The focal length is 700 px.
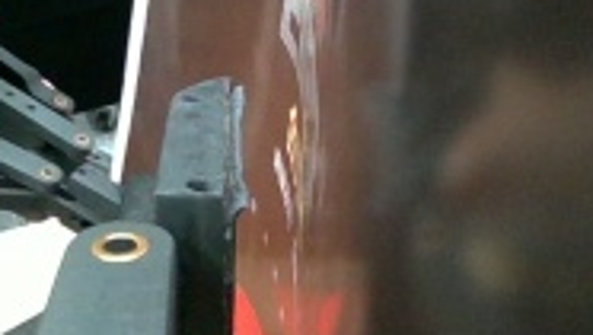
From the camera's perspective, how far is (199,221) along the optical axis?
78 millimetres

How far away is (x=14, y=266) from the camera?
1.382 ft

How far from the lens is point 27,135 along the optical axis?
0.838 ft

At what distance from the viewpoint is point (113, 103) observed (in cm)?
150.3
